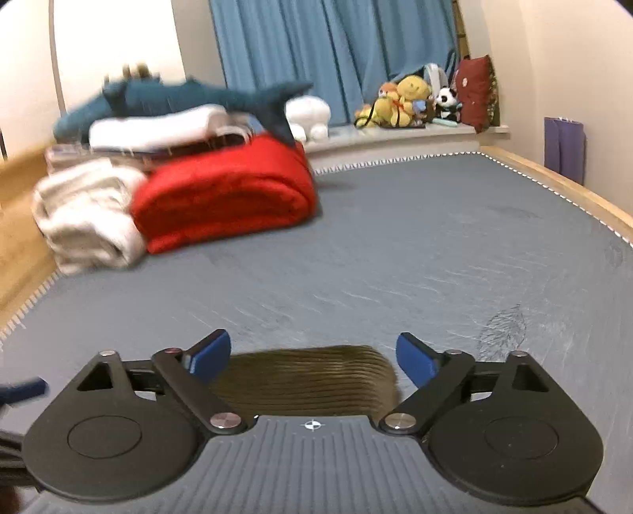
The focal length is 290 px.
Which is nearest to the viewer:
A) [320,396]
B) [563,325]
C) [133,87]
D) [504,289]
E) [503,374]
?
[503,374]

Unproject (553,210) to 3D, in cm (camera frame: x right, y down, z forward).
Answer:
(71.1, -19.0, 68.2)

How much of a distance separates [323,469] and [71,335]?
928 millimetres

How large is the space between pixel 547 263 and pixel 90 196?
1419 mm

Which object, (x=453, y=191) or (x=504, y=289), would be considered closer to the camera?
(x=504, y=289)

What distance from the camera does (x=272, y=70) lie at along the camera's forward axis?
62.61 inches

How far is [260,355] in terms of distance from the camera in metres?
0.356

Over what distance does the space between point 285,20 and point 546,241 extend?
1918 millimetres

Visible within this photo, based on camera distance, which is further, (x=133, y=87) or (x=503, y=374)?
(x=133, y=87)

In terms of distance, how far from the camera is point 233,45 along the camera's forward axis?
1463 millimetres

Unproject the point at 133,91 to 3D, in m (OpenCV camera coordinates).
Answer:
(-0.718, -0.705, 0.834)

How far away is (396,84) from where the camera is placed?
4.637 feet

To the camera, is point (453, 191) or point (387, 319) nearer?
point (387, 319)

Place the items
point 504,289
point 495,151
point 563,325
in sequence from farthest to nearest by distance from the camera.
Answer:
point 495,151, point 504,289, point 563,325

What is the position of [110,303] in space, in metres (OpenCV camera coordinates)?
(-0.620, 0.092, 0.729)

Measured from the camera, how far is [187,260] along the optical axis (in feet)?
2.797

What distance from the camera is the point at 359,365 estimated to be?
0.325m

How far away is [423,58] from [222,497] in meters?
2.165

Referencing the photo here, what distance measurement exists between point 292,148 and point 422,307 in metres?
0.722

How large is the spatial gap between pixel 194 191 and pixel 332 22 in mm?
1525

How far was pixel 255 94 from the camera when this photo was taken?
33.68 inches

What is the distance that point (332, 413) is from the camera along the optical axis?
0.934ft

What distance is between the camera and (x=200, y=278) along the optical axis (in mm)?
744
